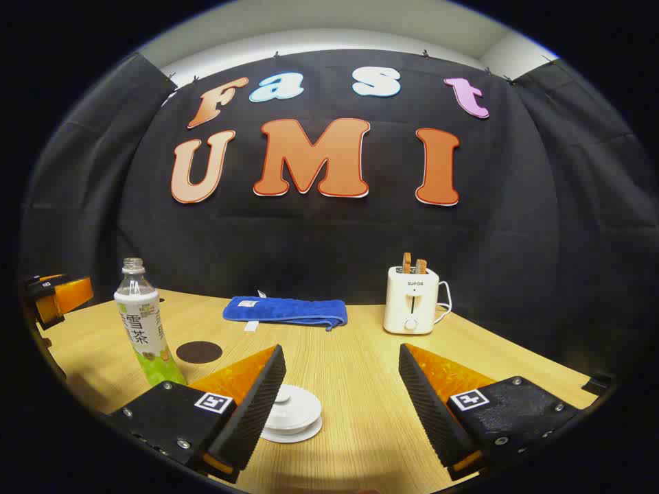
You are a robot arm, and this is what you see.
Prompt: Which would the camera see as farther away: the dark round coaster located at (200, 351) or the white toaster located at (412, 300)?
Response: The white toaster is the more distant one.

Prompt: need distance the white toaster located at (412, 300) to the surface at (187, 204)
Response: Around 93.7 centimetres, point to point.

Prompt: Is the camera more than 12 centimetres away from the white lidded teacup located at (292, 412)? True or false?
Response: True.

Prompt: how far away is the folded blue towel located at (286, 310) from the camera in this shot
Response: The camera is 65.8 centimetres from the folded blue towel located at (286, 310).

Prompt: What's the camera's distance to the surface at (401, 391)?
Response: That's 28.5 centimetres.

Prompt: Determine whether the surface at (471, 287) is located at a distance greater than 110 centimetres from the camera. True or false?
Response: False.

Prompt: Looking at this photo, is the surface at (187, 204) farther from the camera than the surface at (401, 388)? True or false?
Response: True.

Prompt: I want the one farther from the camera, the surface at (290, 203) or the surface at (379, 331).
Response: The surface at (290, 203), I'd say.

